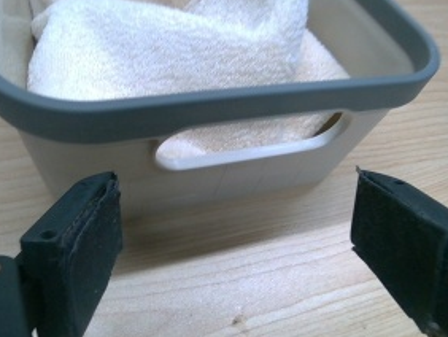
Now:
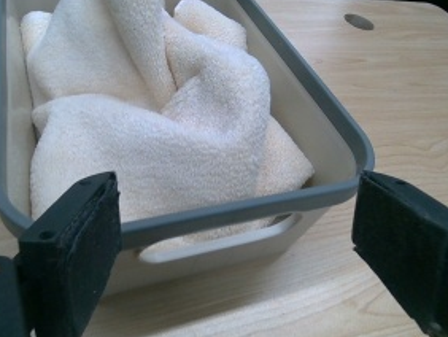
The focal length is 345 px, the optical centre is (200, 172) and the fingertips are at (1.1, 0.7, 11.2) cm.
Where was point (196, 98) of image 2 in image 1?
out of view
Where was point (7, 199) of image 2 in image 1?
out of view
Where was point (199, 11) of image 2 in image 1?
out of view
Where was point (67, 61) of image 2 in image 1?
out of view
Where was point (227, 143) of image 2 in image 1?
[260, 36]
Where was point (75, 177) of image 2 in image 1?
[79, 81]
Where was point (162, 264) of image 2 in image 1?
[183, 173]
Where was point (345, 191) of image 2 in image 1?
[408, 86]
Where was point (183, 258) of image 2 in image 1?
[207, 167]
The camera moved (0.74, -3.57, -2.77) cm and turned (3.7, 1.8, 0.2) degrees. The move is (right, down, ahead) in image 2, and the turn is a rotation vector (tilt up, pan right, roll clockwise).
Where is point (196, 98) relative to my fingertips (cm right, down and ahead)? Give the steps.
Same point in image 1: out of view, so can't triangulate
Estimated depth ~ 20.8 cm
Right of the camera = (x - centre x) * depth / focal length = (196 - 200) * 20.8 / 345 = -0.2 cm
Down from the camera = (y - centre y) * depth / focal length = (98 - 172) * 20.8 / 345 = -4.5 cm
Offset = (right, down, depth) - fingertips = (-0.2, -4.5, 20.8) - (1.1, 0.7, 11.2) = (-1.3, -5.2, 9.6) cm
Between the fingers? no
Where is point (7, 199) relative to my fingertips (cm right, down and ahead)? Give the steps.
Same point in image 1: out of view, so can't triangulate
Estimated depth ~ 13.2 cm
Right of the camera = (x - centre x) * depth / focal length = (7 - 200) * 13.2 / 345 = -7.4 cm
Down from the camera = (y - centre y) * depth / focal length = (199 - 172) * 13.2 / 345 = 1.0 cm
Offset = (right, down, depth) - fingertips = (-7.4, 1.0, 13.2) - (1.1, 0.7, 11.2) = (-8.5, 0.3, 2.0) cm
Between the fingers? no
